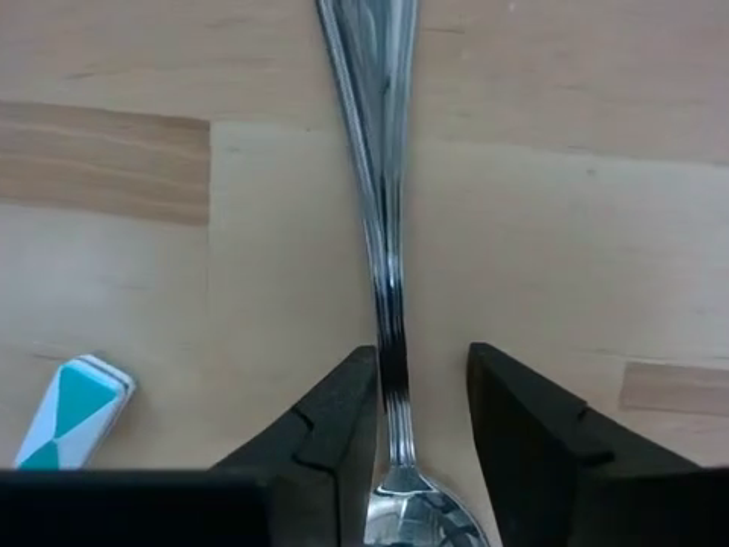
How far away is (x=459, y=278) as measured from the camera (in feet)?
0.35

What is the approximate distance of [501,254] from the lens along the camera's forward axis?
0.11 m

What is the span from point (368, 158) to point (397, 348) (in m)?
0.04

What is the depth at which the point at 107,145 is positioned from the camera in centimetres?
10.6

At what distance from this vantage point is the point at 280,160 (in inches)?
4.12

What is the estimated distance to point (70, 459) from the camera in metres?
0.11

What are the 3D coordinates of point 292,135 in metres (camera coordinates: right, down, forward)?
(-0.015, -0.029, 0.104)

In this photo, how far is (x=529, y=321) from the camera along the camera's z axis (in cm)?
10.9

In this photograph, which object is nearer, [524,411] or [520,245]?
[524,411]

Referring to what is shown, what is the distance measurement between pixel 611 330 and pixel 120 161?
0.11 metres

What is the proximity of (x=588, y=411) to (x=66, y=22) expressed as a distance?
122 millimetres

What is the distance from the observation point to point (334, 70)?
0.10 meters

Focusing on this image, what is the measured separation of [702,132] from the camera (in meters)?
0.10

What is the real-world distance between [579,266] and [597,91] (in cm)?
3.6

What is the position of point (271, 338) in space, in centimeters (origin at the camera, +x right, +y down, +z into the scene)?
(-2.1, 1.5, 11.2)

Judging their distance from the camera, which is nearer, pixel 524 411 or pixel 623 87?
pixel 524 411
